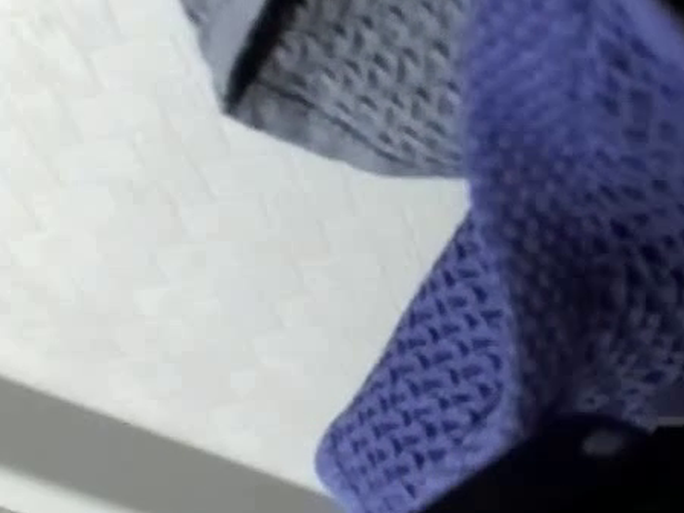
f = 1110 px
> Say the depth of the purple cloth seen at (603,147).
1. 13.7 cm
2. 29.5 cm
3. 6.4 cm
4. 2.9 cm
1
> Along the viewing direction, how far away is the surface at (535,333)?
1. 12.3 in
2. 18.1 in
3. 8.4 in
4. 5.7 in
4
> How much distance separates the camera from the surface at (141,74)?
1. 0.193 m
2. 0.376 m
1
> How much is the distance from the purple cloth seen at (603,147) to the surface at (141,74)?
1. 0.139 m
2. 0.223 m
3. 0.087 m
3
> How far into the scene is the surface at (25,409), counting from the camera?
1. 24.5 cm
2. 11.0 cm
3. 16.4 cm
1
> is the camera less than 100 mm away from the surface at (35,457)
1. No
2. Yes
1
